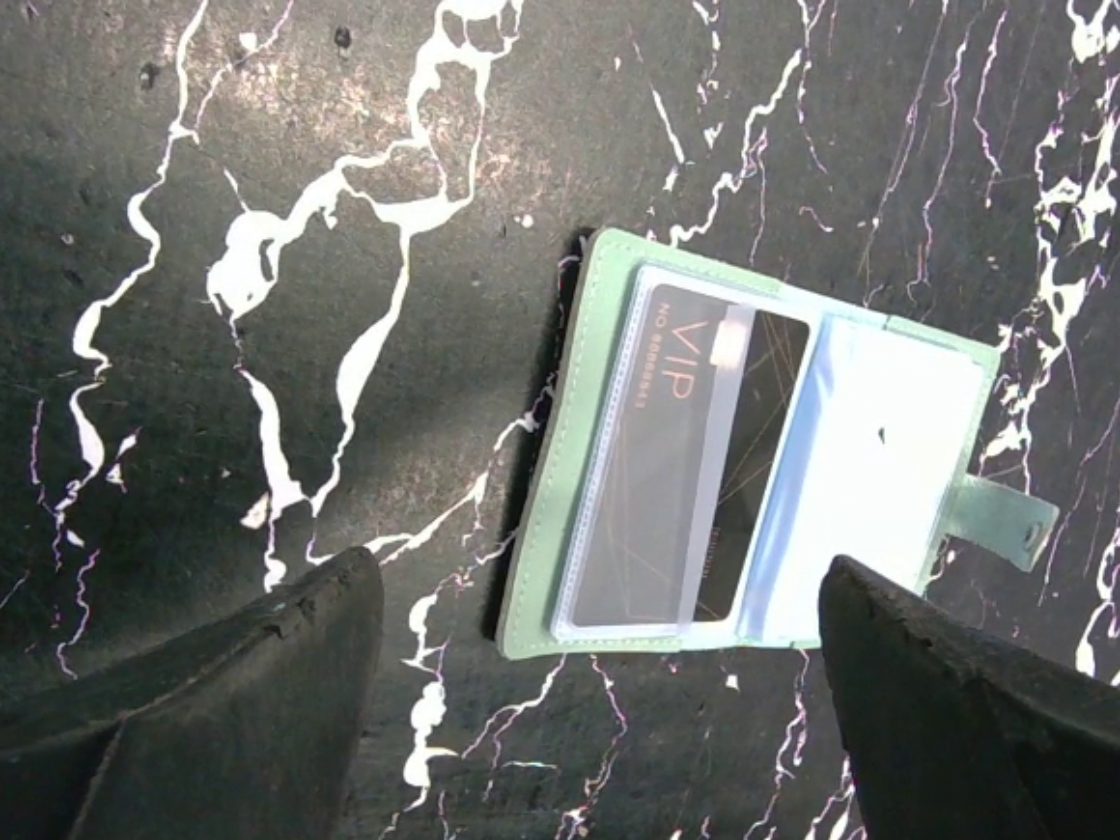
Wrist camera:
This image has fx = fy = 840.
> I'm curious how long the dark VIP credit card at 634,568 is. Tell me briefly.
The physical length of the dark VIP credit card at 634,568 comes to roughly 0.08 metres.
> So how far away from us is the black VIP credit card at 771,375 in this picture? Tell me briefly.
The black VIP credit card at 771,375 is at a depth of 0.22 metres.
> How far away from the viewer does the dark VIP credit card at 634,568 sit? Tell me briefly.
The dark VIP credit card at 634,568 sits 0.21 metres from the camera.
